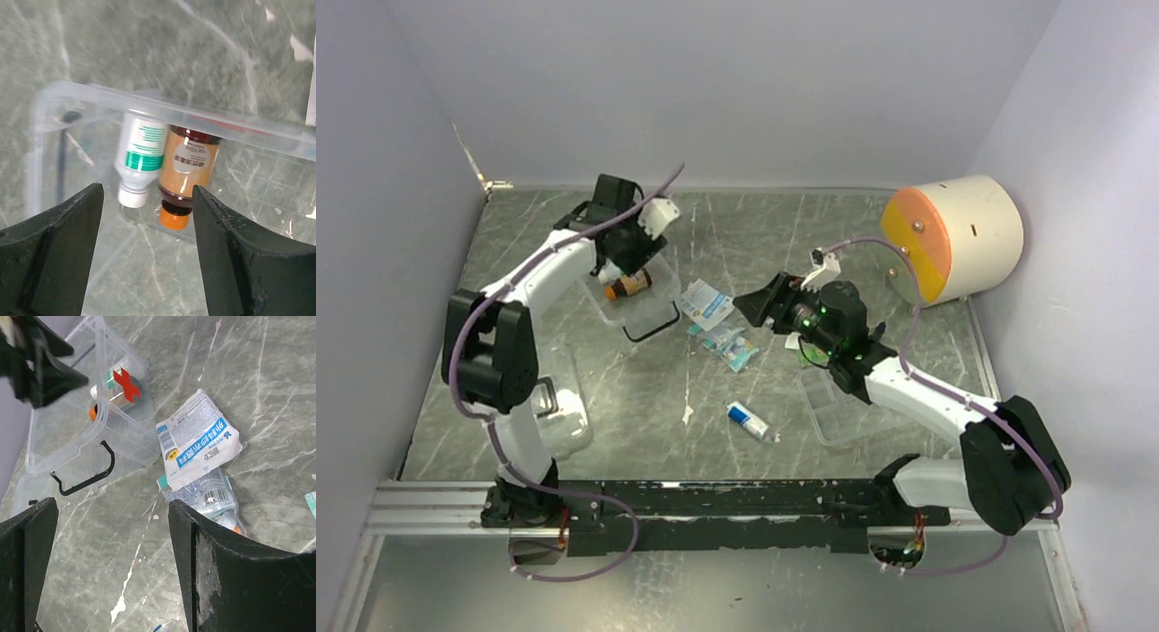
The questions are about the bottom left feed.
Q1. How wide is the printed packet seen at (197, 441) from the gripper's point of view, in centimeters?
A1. Close to 9.0 centimeters.

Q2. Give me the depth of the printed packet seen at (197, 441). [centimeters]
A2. I'd say 30.7 centimeters.

